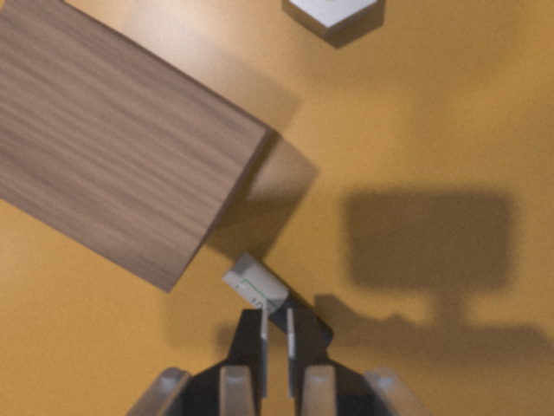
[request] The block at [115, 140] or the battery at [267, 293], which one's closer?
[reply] the block
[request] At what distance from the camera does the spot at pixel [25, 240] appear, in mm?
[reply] roughly 165 mm
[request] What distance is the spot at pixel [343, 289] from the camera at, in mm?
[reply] roughly 166 mm
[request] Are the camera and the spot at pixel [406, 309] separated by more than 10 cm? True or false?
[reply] true
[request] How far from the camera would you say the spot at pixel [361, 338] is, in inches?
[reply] roughly 6.7 in
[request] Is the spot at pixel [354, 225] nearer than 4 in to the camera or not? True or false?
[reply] false
